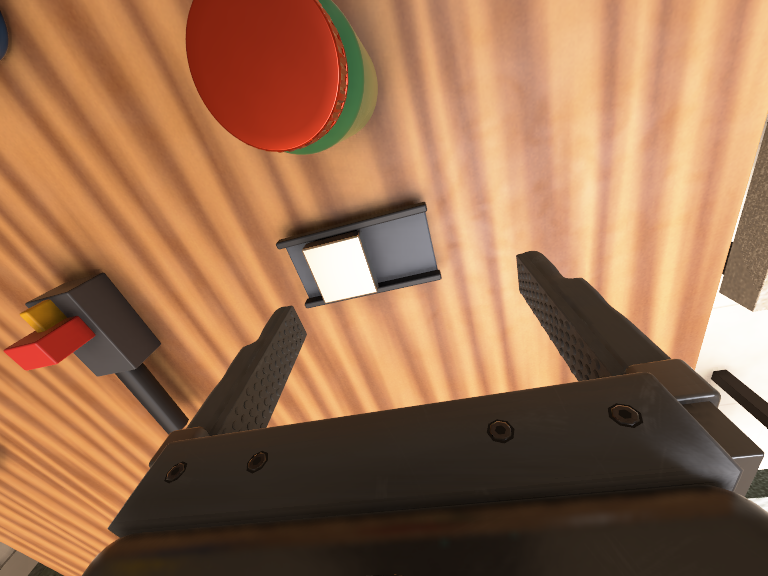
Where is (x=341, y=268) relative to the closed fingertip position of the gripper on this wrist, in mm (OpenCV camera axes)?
(-48, -23, 131)

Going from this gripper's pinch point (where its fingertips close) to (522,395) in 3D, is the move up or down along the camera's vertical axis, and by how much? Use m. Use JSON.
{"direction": "down", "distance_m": 0.017}

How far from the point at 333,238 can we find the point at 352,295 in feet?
0.189

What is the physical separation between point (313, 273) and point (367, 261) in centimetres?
5.3

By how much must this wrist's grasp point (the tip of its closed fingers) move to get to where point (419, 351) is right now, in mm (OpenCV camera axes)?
(34, 72, 220)

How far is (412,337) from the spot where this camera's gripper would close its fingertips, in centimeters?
21.8

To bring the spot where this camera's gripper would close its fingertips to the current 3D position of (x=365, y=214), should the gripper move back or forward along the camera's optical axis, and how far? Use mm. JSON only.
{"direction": "forward", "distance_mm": 139}

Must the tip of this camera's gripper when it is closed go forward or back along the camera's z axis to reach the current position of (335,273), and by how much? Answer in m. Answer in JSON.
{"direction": "forward", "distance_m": 0.134}

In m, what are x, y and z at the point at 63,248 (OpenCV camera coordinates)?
(-0.340, -0.042, 0.328)

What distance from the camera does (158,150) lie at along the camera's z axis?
0.898ft

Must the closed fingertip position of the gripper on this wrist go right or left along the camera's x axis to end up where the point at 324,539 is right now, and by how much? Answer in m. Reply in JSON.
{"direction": "left", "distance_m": 0.018}

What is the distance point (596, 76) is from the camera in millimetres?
232

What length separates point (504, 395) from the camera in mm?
63

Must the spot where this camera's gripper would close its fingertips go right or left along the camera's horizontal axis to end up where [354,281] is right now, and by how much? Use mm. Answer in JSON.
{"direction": "left", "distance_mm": 37}

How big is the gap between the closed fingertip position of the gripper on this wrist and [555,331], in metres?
0.070

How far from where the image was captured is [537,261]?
0.418ft

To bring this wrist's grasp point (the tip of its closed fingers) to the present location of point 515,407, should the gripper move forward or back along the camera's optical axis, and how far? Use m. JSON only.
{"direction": "back", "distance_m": 0.094}

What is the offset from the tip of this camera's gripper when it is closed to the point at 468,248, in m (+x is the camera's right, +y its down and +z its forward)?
(0.075, -0.044, 0.151)

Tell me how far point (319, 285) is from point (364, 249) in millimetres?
57

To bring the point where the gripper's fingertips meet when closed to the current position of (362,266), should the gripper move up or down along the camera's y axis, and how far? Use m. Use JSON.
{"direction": "up", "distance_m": 0.025}
